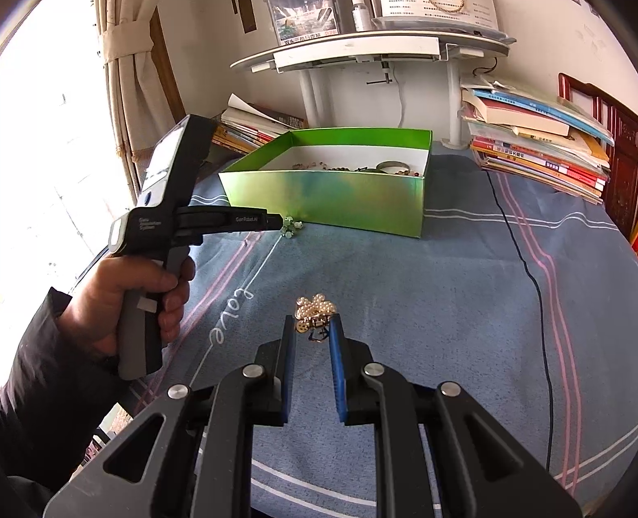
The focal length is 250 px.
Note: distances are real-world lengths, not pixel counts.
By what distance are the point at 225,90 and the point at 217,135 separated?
0.642 ft

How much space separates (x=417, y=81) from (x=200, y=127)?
0.54 m

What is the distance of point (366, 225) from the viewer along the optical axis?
28.0cm

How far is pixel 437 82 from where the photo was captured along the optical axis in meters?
0.44

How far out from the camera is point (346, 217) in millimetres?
285

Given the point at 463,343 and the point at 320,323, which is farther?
the point at 463,343

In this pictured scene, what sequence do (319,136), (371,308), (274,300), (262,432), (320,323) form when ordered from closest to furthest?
(320,323), (262,432), (371,308), (274,300), (319,136)

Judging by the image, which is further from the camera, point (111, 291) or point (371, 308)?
point (371, 308)

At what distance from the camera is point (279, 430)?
0.462ft

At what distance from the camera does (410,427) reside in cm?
4.9

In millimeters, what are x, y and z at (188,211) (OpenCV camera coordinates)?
(-89, -33, 153)

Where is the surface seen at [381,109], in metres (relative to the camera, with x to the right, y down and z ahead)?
(0.161, -0.381, 0.543)

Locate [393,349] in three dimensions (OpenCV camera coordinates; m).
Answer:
(0.056, 0.068, 0.175)

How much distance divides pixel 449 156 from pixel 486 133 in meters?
0.11

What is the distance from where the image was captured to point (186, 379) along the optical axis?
0.18 metres

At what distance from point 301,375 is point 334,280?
0.10 metres

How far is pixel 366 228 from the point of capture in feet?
0.93

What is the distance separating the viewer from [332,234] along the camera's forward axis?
0.960 feet

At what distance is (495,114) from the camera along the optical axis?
0.26 metres

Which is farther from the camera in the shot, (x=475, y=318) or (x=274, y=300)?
(x=274, y=300)

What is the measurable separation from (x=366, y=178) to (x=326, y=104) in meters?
0.47

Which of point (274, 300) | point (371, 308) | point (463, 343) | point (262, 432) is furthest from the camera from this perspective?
point (274, 300)

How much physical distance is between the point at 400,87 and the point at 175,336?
657mm
